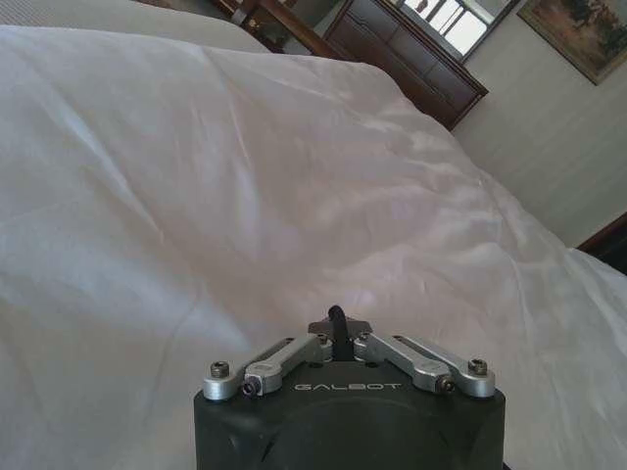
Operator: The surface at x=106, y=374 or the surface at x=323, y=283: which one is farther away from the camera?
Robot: the surface at x=323, y=283
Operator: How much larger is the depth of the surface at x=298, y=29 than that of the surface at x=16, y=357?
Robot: 130.6 cm
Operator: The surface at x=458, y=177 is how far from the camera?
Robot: 83.4 cm
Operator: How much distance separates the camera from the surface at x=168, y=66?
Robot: 23.6 cm
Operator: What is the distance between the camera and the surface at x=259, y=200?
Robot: 24.2 cm
